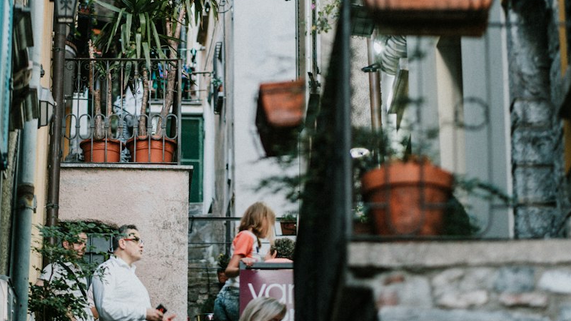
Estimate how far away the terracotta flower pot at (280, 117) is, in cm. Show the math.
Edges: (279, 82), (279, 156)
Actual size ≈ 36.9 cm
Apparent size = 156 - 82 = 74 px
Focal length ≈ 1640 px
Distance = focal length * actual size / apparent size = 1640 * 36.9 / 74 = 817.8 cm
